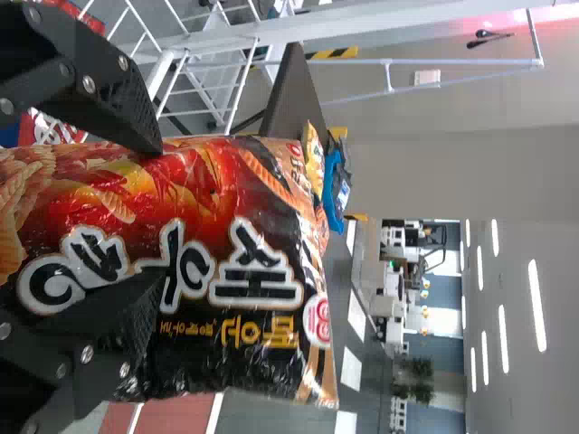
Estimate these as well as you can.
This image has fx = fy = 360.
Operator: Which is the far one, the spot at (x=378, y=79) or the spot at (x=399, y=212)?
Robot: The spot at (x=399, y=212).
Operator: The spot at (x=543, y=74) and the spot at (x=434, y=201): how much farther off is the second one? Roughly is fine. Don't use digits.
Robot: Fifty-two centimetres.
Operator: distance camera the spot at (x=339, y=210)
Roughly is fine. Don't use digits.
Robot: One hundred fifty-three centimetres.
Operator: How far does the camera sit from the spot at (x=308, y=97)? Roughly is fine. Don't use digits.
Robot: One hundred thirty-two centimetres.
Operator: How far away from the viewer does the spot at (x=554, y=189) sit? Roughly is fine. Don't use digits.
Robot: One hundred seventy-three centimetres.
